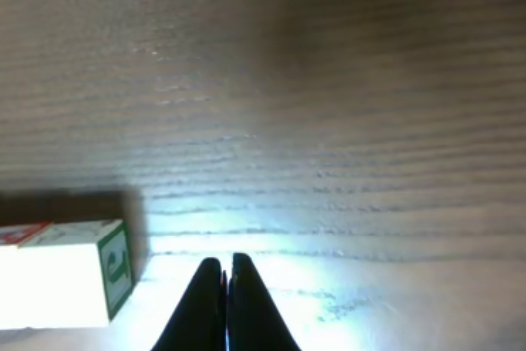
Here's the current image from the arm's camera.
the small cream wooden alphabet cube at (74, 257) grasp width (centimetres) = 3.9
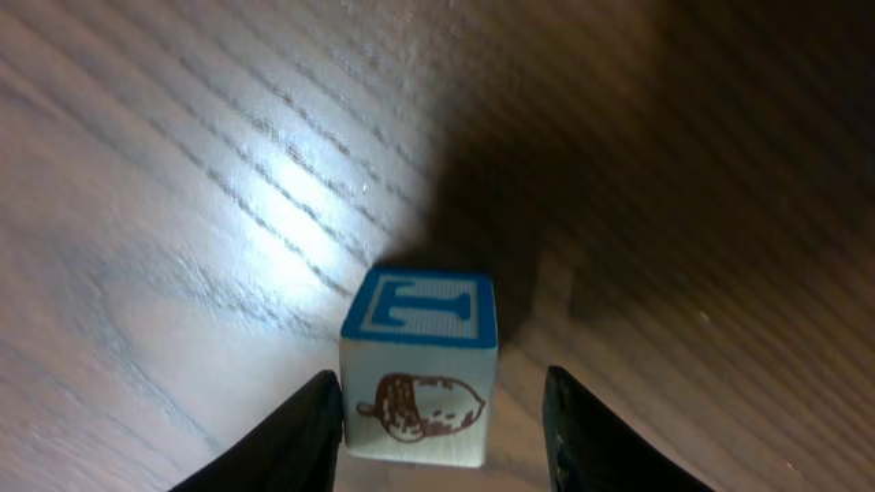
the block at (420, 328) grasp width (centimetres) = 2.9
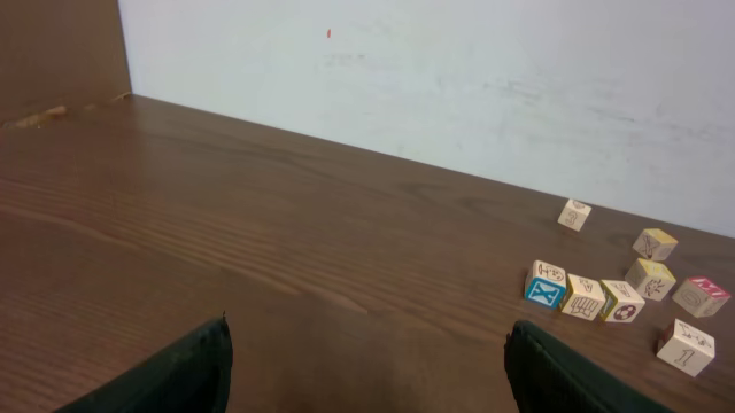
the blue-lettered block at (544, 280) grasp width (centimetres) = 3.5
